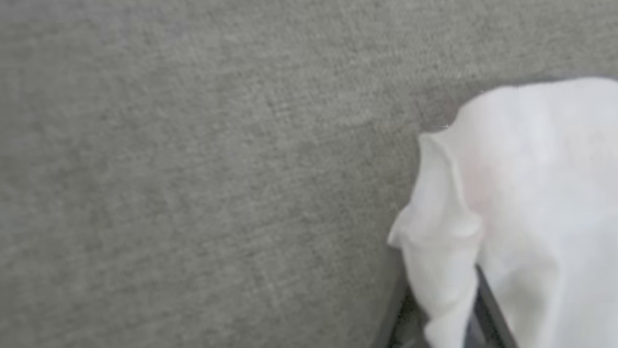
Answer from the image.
What's the camera's distance to point column 221, row 315 (metres)?
=> Approx. 0.121 metres
I'm wondering how far point column 60, row 192 is from point column 140, row 210. (in metres)
=> Approx. 0.016 metres
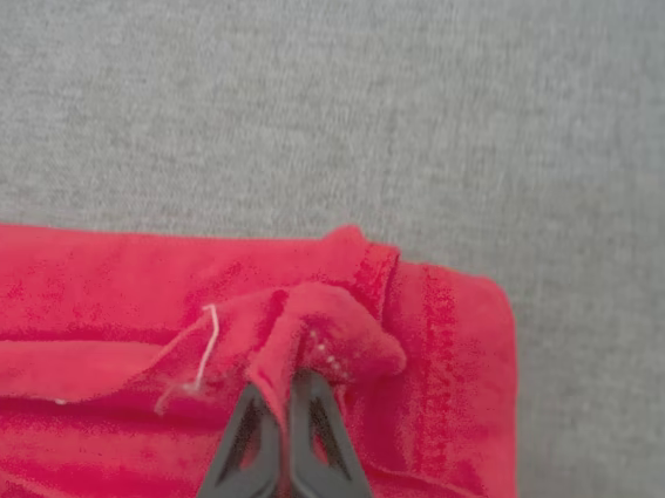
What's the camera's distance to point column 407, row 159 (metres)?
=> Approx. 0.153 metres
I'm wondering how far point column 439, row 158 is from point column 568, row 210. (in metres)
=> Approx. 0.033 metres
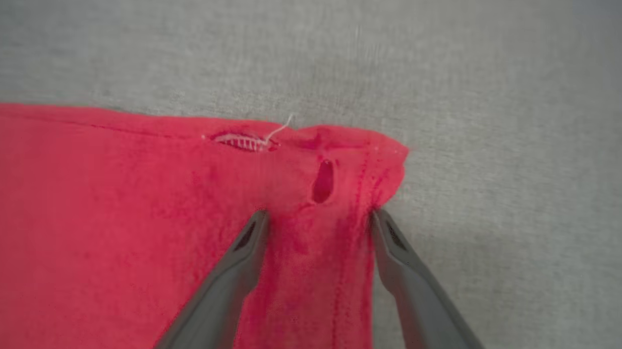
What's the camera's distance to point column 461, row 151 (metres)?
=> Approx. 0.145 metres
I'm wondering how far point column 186, row 59 is from point column 406, row 15. (in metres)
=> Approx. 0.147 metres
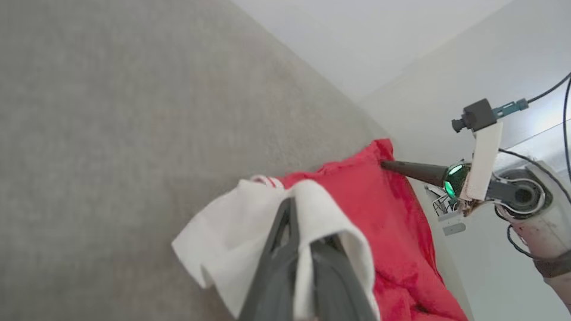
What's the camera's distance to point column 11, row 220 (metres)?
=> Approx. 0.111 metres
I'm wondering how far point column 134, row 311 is from point column 166, row 88. (in metres)
=> Approx. 0.131 metres
